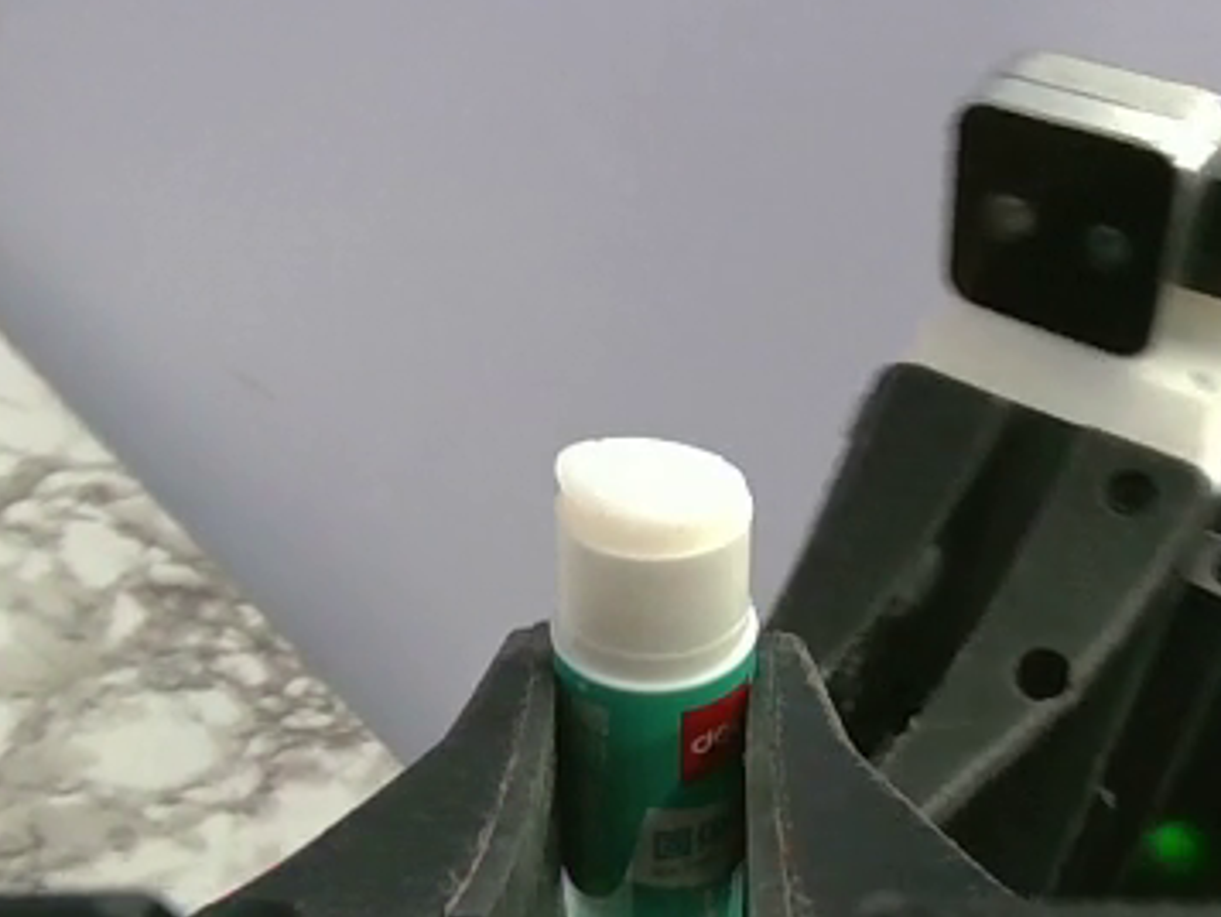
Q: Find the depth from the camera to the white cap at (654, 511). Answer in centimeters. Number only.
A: 11.7
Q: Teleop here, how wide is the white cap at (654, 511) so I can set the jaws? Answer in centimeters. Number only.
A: 1.7
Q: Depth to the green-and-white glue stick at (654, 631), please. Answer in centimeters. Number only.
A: 12.0
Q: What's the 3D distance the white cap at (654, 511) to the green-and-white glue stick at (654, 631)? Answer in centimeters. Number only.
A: 1.1
